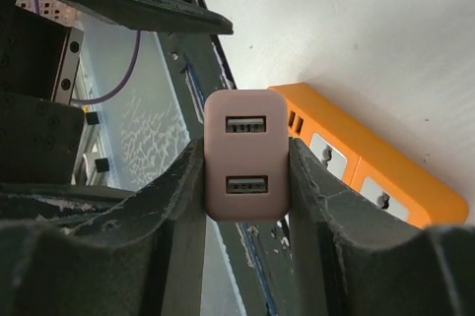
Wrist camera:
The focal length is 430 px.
1. Thinking about the orange socket strip, would the pale pink USB plug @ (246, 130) need to go farther away from the camera or closer to the camera to end up in the same spot?
[A] farther
[B] closer
A
2. Which side is the pale pink USB plug on compared to the orange socket strip in the image, right or left?
[A] left
[B] right
A
3. Is the pale pink USB plug narrow enough to fit between fingers that open to 5 centimetres?
[A] No
[B] Yes
B
